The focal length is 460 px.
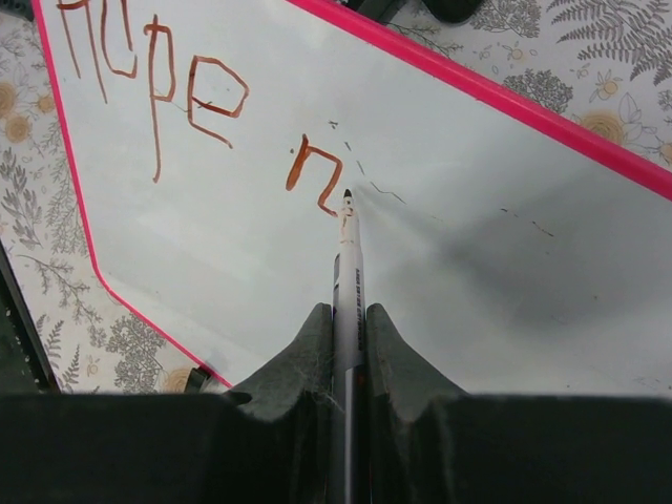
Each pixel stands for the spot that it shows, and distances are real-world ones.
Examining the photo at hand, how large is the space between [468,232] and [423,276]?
0.105ft

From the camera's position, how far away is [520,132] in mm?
144

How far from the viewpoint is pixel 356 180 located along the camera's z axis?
189mm

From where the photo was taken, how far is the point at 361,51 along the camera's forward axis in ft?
0.523

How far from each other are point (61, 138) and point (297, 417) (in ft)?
1.625

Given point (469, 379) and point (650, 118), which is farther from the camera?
point (650, 118)

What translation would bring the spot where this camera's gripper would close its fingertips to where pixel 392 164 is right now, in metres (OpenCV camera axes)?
(0.017, -0.054, 0.027)

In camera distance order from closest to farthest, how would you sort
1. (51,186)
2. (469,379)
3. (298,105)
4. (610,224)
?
1. (610,224)
2. (298,105)
3. (469,379)
4. (51,186)

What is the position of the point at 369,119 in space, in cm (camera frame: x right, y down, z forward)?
(1.3, -5.0, 17.1)

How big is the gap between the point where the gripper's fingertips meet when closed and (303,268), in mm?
91

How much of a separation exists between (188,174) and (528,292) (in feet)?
0.592

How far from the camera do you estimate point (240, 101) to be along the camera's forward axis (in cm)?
20.1

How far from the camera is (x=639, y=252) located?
14.2 centimetres

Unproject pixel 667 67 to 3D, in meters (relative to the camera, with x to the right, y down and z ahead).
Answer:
(0.271, -0.151, 0.360)

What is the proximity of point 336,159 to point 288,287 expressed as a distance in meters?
0.090

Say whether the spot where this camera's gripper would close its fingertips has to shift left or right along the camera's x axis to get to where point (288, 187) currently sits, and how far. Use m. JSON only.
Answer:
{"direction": "left", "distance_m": 0.027}

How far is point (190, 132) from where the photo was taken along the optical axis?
229 millimetres

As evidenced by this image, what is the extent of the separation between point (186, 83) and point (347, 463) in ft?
0.612

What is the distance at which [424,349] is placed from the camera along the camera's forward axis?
0.717ft

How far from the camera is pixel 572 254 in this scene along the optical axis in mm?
155

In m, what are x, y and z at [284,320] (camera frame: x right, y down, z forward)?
(-0.031, 0.041, 0.274)

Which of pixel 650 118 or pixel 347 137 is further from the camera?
pixel 650 118

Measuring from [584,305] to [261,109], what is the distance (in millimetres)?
151

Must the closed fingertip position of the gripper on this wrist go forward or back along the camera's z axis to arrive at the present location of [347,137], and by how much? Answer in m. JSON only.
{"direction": "forward", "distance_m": 0.032}

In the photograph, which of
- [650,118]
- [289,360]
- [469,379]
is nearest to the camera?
[289,360]

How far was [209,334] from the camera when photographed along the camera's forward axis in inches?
13.22

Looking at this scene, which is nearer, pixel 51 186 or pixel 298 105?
pixel 298 105
